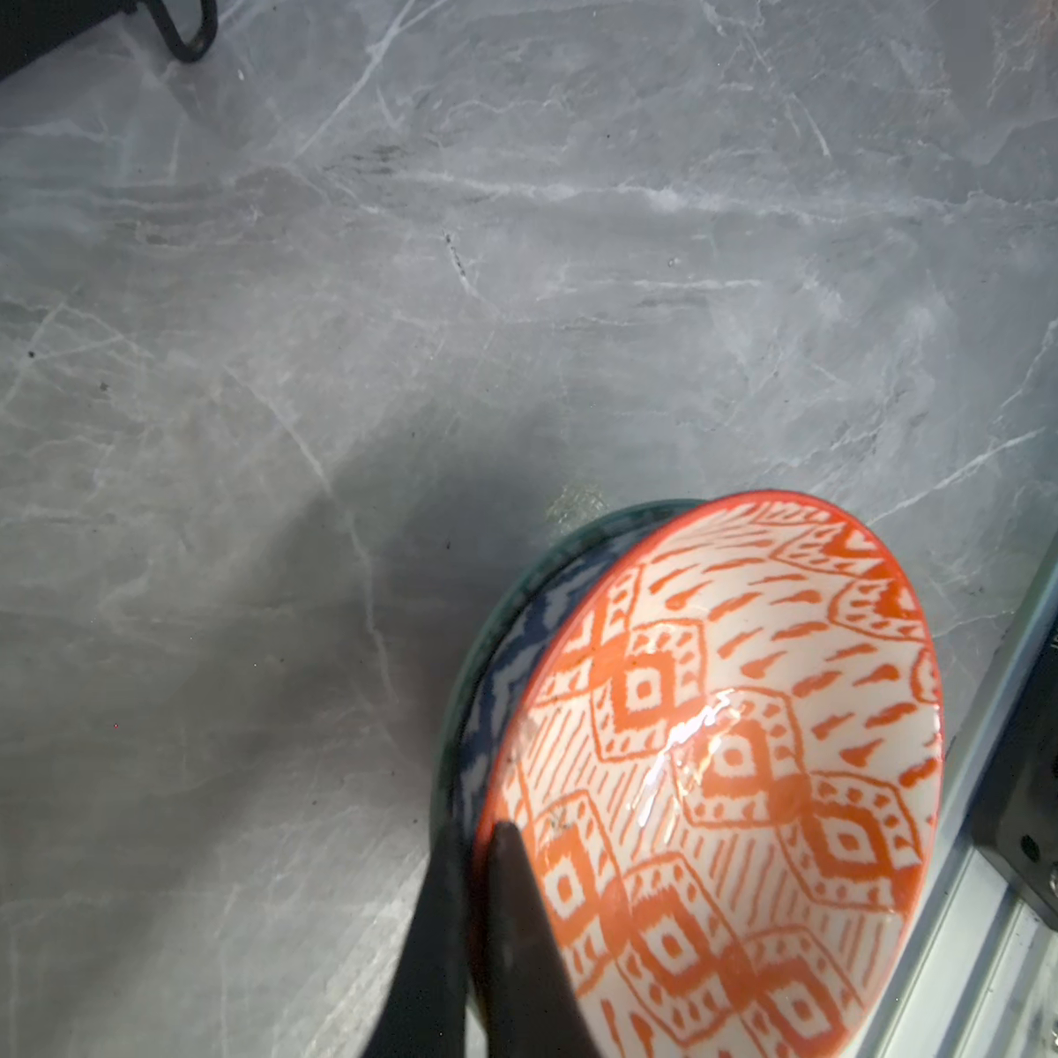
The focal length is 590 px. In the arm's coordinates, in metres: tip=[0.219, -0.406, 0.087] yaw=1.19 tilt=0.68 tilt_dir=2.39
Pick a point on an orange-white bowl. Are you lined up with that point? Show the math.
Orange-white bowl: at (726, 760)
Spot straight below the gripper: (399, 759)
Error right in the picture ≈ 0.070 m
Error up in the picture ≈ 0.004 m
Picture right, in the arm's axes = (cos(yaw), sin(yaw)) = (cos(1.19), sin(1.19)) = (0.372, 0.928)
Picture up, in the arm's axes = (-sin(yaw), cos(yaw)) = (-0.928, 0.372)
Move = error right * picture right + error up * picture up = 0.070 * (0.372, 0.928) + 0.004 * (-0.928, 0.372) = (0.022, 0.066) m
Target = tip + move = (0.219, -0.406) + (0.022, 0.066) = (0.241, -0.340) m
Length of the move = sqrt(0.022^2 + 0.066^2) = 0.070 m
Lined up (within 0.02 m)? 0.070 >= 0.02, so no
